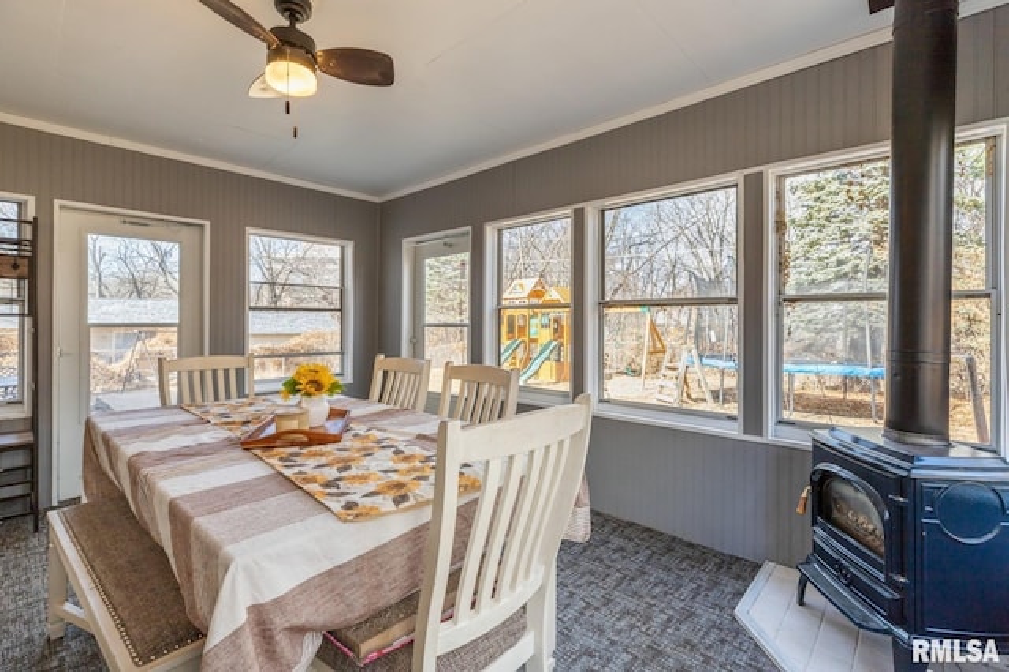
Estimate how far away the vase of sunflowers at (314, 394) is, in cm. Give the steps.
Opposite edges: (287, 377), (327, 420)
True size: about 23.0 cm
Size in pixels = sqrt((327 - 287)^2 + (420 - 377)^2) = 59 px
Focal length: about 460 px
Depth = focal length * true size / size in pixels = 460 * 23.0 / 59 = 179.3 cm
